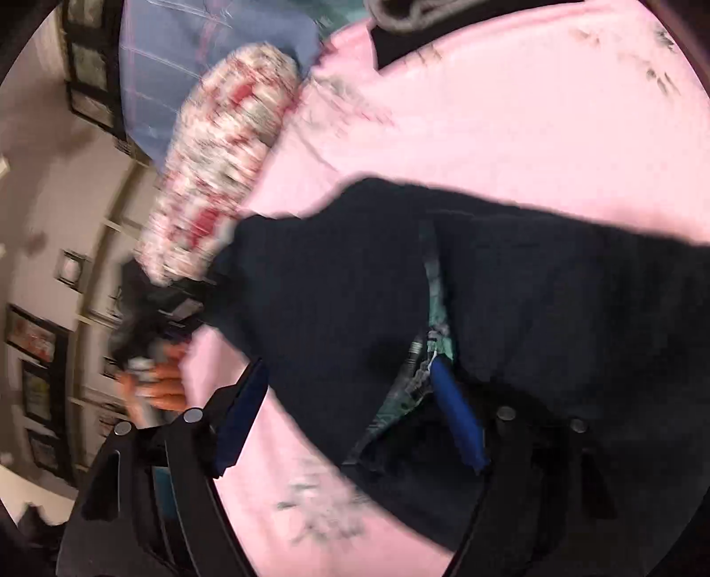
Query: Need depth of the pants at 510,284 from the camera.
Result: 4.2 inches
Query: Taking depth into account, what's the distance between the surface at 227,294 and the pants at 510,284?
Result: 11.4 inches
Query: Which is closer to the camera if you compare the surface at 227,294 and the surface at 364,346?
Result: the surface at 364,346
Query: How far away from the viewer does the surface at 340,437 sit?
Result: 5.7 inches
